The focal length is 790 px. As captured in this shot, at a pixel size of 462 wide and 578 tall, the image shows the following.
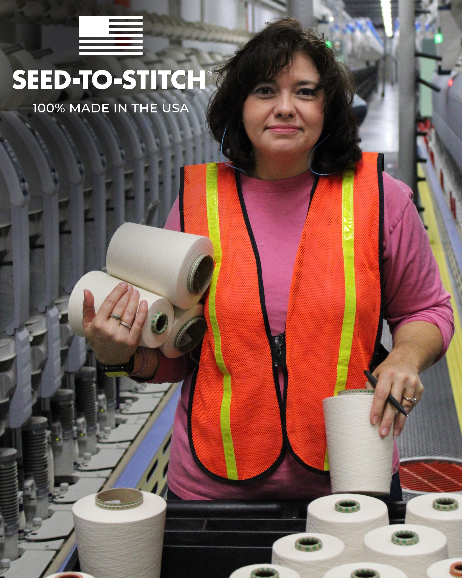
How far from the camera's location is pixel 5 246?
8.75ft

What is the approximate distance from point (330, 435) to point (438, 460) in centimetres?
232

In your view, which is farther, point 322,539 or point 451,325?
point 451,325

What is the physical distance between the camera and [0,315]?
2715mm

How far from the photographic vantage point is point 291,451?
1522 millimetres

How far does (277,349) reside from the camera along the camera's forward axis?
152 centimetres

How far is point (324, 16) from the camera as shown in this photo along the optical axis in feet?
41.5

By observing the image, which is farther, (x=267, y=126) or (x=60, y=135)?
(x=60, y=135)

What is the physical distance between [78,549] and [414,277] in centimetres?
79

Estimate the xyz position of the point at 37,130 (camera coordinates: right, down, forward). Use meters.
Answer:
(-0.77, -0.63, 3.16)

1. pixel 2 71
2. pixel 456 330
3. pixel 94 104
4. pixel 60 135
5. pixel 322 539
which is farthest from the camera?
pixel 456 330

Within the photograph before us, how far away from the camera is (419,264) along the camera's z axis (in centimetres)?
153

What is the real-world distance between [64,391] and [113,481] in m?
0.43

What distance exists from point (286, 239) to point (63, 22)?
8.83 feet

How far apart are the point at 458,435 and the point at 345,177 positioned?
8.18ft

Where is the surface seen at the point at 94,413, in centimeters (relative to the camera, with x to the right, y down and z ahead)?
(-63, 57, 366)

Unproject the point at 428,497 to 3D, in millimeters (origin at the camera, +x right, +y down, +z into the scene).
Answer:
(310, 327, 1246)

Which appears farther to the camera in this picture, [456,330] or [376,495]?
[456,330]

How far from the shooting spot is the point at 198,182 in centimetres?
166

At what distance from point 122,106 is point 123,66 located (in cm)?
30

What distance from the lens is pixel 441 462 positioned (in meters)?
3.53

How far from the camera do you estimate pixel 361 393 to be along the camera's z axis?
4.49 ft

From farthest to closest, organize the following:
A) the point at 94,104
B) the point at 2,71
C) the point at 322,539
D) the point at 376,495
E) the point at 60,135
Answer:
the point at 94,104
the point at 60,135
the point at 2,71
the point at 376,495
the point at 322,539
